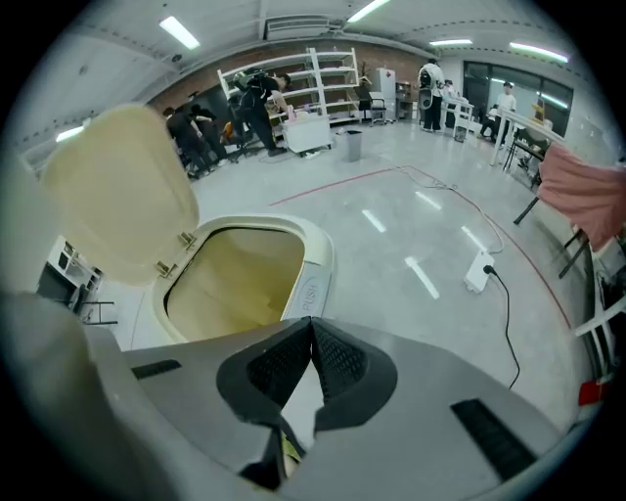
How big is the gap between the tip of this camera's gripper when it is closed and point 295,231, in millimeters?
106

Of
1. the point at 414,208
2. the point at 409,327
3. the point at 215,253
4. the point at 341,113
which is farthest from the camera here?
the point at 341,113

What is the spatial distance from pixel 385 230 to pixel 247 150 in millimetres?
3112

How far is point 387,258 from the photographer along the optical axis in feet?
1.83

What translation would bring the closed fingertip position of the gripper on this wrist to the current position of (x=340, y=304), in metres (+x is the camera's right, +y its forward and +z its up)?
(0.101, 0.376, -0.145)

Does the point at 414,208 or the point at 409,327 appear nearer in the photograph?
the point at 409,327

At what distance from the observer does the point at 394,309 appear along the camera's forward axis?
43.1cm

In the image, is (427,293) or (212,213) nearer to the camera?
(427,293)

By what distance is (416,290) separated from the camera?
45.2 cm

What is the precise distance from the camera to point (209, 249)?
24.7 centimetres

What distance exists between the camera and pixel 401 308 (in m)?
0.43

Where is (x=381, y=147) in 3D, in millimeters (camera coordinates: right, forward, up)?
(817, 1471, 1191)

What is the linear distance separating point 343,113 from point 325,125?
2.79 metres

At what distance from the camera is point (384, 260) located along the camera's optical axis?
55.5cm

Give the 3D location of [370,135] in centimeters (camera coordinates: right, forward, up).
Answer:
(91.0, 194.9, 178.9)

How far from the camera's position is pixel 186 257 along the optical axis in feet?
0.68

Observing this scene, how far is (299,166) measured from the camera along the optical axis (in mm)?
1404

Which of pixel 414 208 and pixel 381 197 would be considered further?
pixel 381 197

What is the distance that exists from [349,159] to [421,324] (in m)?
1.35

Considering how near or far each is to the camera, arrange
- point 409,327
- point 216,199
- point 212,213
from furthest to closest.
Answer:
point 216,199, point 212,213, point 409,327

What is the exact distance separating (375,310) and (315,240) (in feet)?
1.36

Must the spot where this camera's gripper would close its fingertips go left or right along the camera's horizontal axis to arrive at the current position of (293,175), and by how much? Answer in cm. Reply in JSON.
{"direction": "left", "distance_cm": 17.1}

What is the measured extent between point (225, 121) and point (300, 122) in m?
2.25

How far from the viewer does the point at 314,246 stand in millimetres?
151

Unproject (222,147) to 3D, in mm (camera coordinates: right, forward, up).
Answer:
(-1866, 2411, 2055)

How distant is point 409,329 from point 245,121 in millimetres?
3238

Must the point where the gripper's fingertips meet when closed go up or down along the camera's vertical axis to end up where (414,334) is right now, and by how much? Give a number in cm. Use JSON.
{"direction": "down", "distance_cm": 21.6}
